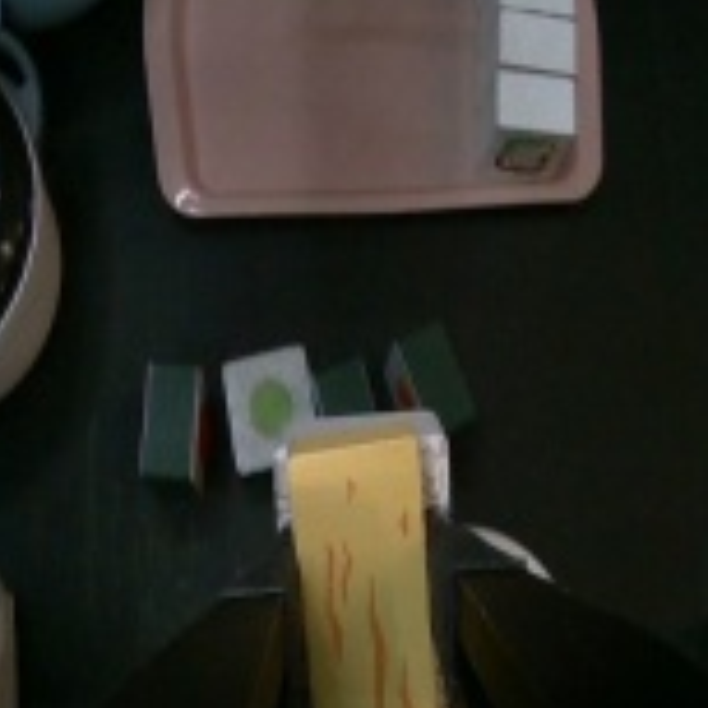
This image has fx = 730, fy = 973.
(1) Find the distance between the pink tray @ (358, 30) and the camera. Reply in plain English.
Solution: From the viewpoint of this photo, the pink tray @ (358, 30) is 0.444 meters away.
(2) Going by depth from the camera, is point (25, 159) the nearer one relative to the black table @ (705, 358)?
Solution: yes
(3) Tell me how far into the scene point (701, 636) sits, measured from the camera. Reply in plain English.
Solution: The z-distance from the camera to point (701, 636) is 0.392 meters.
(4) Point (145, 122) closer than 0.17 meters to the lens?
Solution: no
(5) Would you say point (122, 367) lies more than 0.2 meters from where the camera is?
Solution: yes
